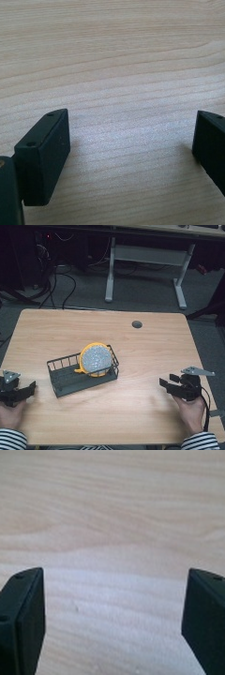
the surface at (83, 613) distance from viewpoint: 17.1 cm
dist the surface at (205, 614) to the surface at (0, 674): 5.9 cm
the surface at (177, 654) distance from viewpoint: 15.2 cm
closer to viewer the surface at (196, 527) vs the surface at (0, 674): the surface at (0, 674)
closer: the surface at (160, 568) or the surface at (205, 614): the surface at (205, 614)
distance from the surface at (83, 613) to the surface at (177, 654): 5.3 cm
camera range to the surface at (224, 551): 18.5 cm
